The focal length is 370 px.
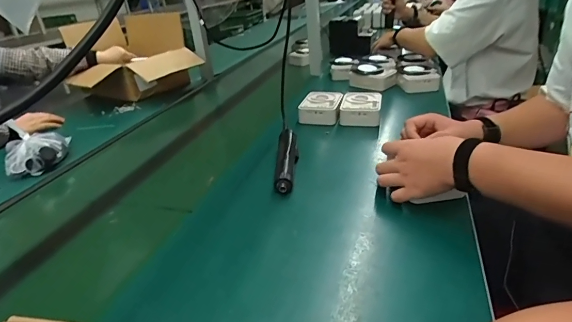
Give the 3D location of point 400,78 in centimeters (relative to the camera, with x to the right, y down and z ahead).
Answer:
(34.4, -24.9, 110.1)

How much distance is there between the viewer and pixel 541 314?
345 millimetres

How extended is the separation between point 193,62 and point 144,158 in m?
0.378

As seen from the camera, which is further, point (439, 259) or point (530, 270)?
point (530, 270)

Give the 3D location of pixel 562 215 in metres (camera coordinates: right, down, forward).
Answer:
(0.329, 0.065, 0.435)

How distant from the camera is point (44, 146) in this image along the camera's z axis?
0.822 meters

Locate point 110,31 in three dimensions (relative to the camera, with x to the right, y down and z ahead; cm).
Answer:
(-71.1, -52.4, 148.6)

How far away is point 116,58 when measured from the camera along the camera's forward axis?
4.178ft

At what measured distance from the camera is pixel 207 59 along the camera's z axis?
4.521 ft

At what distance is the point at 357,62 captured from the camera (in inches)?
47.35

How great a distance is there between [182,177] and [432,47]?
2.661 ft

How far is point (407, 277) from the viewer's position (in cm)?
49.1

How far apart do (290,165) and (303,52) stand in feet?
2.989

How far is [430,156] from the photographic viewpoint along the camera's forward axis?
54.7 centimetres

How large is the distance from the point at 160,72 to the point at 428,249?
0.998 metres

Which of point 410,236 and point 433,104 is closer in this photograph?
point 410,236

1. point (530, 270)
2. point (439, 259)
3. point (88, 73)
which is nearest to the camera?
point (439, 259)

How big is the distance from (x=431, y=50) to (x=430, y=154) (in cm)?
67.1

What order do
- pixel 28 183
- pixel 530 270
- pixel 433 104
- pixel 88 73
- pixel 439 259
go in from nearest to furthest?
pixel 439 259 < pixel 530 270 < pixel 28 183 < pixel 433 104 < pixel 88 73

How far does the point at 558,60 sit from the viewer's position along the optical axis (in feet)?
2.328

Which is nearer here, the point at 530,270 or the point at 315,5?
the point at 530,270

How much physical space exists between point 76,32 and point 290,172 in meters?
1.223

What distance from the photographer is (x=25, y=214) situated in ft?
2.751
